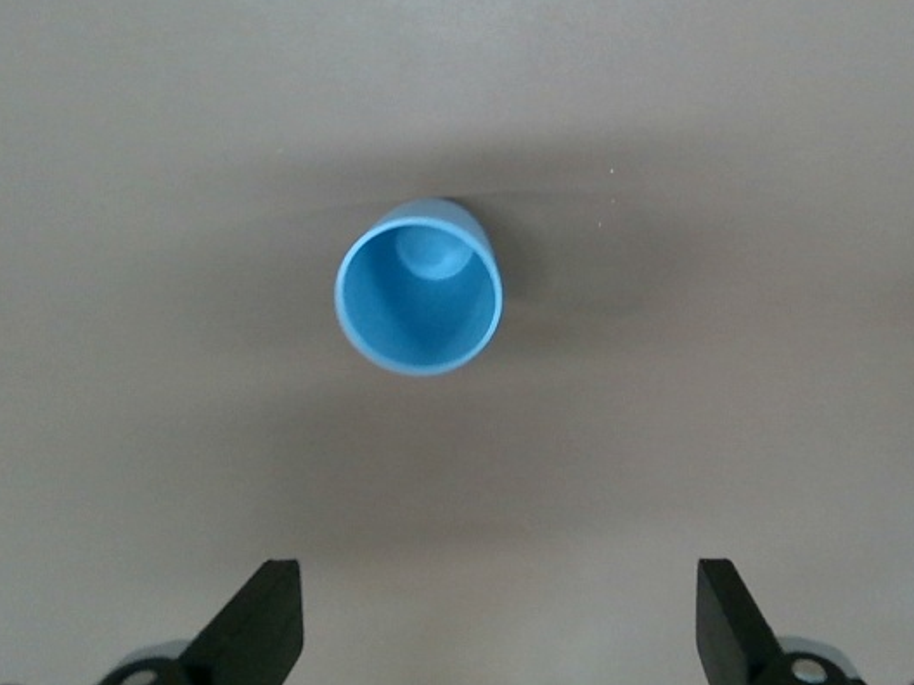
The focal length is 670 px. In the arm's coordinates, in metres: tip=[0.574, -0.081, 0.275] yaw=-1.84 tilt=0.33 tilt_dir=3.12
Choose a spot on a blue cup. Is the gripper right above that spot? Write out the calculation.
Blue cup: at (418, 286)
Going straight down, the gripper lands at: (491, 305)
Error right in the image ≈ -0.045 m
Error up in the image ≈ -0.021 m (measured in the arm's xy plane; from this camera angle, the point appears above the landing spot)
Image right, in the arm's axes = (cos(yaw), sin(yaw)) = (cos(-1.84), sin(-1.84)) = (-0.266, -0.964)
Image up, in the arm's axes = (-sin(yaw), cos(yaw)) = (0.964, -0.266)
Move = error right · image right + error up · image up = -0.045 · (-0.266, -0.964) + (-0.021) · (0.964, -0.266) = (-0.008, 0.049) m
Target = tip + move = (0.574, -0.081) + (-0.008, 0.049) = (0.566, -0.032) m
Length of the move = √((-0.008)² + 0.049²) = 0.050 m
Lined up (within 0.02 m)? 0.050 ≥ 0.02, so no
